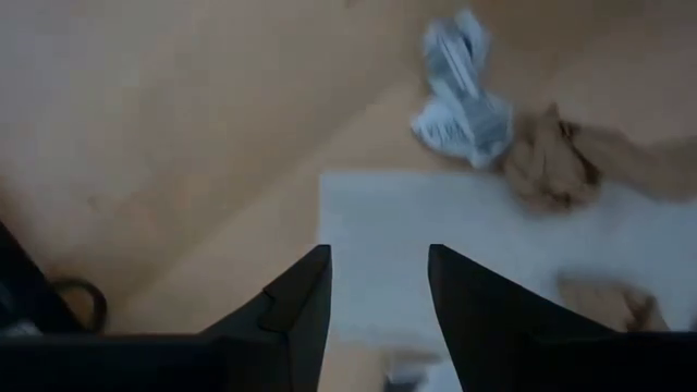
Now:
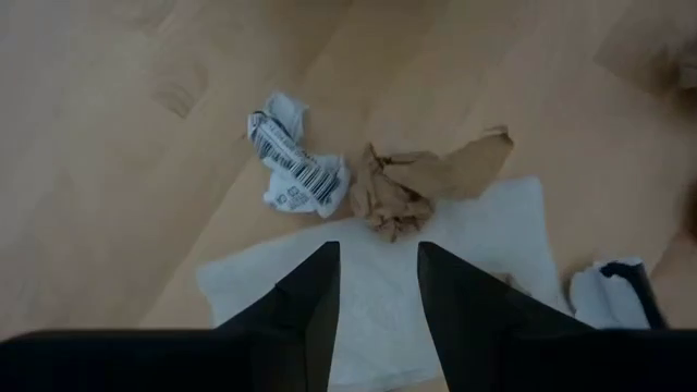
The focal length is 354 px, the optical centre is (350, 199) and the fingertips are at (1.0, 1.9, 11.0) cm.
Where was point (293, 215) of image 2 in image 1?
[439, 153]
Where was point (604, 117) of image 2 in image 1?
out of view
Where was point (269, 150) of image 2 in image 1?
[445, 73]
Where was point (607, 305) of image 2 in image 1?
out of view
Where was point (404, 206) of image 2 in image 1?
[580, 185]
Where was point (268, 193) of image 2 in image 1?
[420, 118]
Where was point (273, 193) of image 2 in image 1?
[427, 121]
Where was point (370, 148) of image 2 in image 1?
[554, 108]
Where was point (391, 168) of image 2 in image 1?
[584, 139]
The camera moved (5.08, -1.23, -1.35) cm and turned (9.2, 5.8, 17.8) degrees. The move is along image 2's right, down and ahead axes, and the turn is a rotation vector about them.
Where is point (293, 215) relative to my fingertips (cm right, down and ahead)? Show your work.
In image 1: (439, 153)
Lens distortion: small
Corrected for the turn = (439, 153) rotated by (-9.2, -5.8, -17.8) degrees = (392, 191)
Shift in x = 392 - 293 = 99 px
Pixels from centre = 392 - 350 = 42 px
Depth = (focal length · move right - pixels from centre · move ahead) / shift = (354 · 5.08 - 42 · (-1.35)) / 99 = (1798.32 - (-56.7)) / 99 = 1855.02 / 99 = 18.7 cm
Right of the camera = (x - centre x) · depth / focal length = (293 - 350) · 18.7 / 354 = -3.0 cm
Down from the camera = (y - centre y) · depth / focal length = (215 - 199) · 18.7 / 354 = 0.8 cm
Offset = (right, down, depth) - fingertips = (-3.0, 0.8, 18.7) - (1.0, 1.9, 11.0) = (-4.0, -1.1, 7.7) cm
Between the fingers? no
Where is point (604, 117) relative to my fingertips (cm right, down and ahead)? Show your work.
In image 1: out of view, so can't triangulate
Depth ≈ 19.3 cm
Right of the camera ≈ 14.1 cm
Down from the camera ≈ -4.5 cm
Offset = (right, down, depth) - fingertips = (14.1, -4.5, 19.3) - (1.0, 1.9, 11.0) = (13.1, -6.4, 8.3) cm
Between the fingers? no
